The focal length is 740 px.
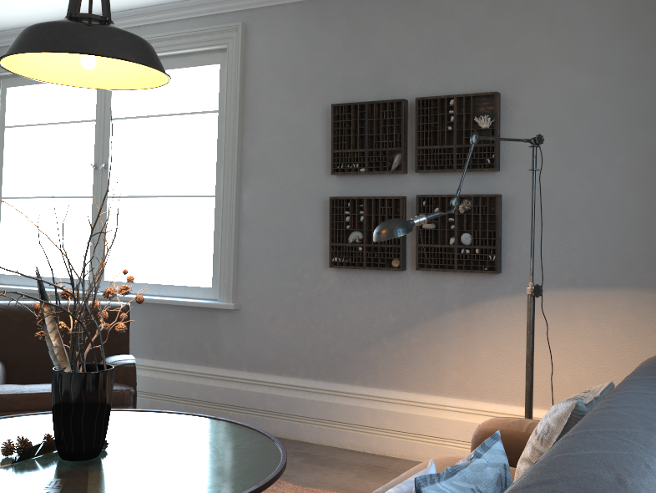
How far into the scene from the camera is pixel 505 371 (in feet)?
12.6

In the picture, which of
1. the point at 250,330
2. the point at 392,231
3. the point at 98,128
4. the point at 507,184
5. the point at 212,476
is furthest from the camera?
the point at 98,128

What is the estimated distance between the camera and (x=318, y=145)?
4.44 m

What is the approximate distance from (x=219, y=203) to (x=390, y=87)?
140 centimetres

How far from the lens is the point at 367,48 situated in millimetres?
4281

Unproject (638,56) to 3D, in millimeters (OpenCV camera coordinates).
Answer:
(1519, -927, 3516)

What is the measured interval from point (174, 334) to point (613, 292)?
2.81 meters

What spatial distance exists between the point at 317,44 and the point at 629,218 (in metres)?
2.09

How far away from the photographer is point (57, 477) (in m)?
2.12

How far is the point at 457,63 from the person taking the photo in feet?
13.1

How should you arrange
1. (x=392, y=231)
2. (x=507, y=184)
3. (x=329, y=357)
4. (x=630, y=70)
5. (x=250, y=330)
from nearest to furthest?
(x=392, y=231), (x=630, y=70), (x=507, y=184), (x=329, y=357), (x=250, y=330)

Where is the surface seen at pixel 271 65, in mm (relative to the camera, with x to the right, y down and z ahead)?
(-352, -1131, 4624)

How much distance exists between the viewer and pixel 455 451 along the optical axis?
12.9ft

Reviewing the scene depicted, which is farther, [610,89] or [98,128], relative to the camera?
[98,128]

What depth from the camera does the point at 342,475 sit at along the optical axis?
3.77 meters

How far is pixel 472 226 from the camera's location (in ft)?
12.7

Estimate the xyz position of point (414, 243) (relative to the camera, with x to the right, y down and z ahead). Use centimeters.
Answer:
(48, -2, 411)

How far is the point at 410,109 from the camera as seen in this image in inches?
163

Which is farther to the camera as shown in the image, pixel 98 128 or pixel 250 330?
pixel 98 128

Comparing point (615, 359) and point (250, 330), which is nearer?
point (615, 359)

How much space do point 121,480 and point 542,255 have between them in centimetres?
242

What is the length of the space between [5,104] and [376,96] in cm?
332

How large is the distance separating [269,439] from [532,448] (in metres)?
0.91
